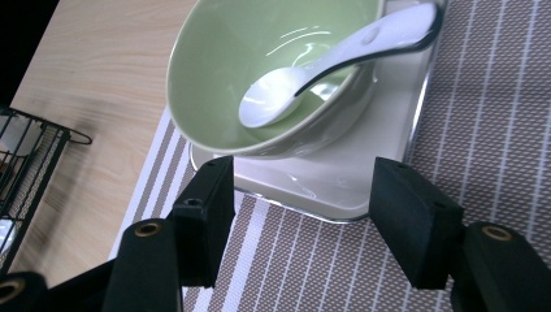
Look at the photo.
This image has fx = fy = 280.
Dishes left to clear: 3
### Am I right that the bowl located at [222, 72] is closer to the camera than the spoon located at [325, 61], or not?
No.

### Taking depth into account, what's the distance between the spot at [161, 200] and the spot at [395, 183]?
Roughly 8.2 inches.

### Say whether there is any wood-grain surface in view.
Yes, a light wood-grain surface is in view.

### What's the distance to the spot at [424, 89] from the camera position?
Roughly 5.9 inches.

### Say how far the bowl located at [222, 72] is from the spoon located at [325, 61].
Roughly 3.5 inches.

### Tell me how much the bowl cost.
Can't tell from the photo

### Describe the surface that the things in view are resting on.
A striped woven mat on a wooden table

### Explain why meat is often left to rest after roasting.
Resting lets the juices settle back through the meat, so fewer run out when it is cut.

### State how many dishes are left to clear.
There are 3 dishes left to clear.

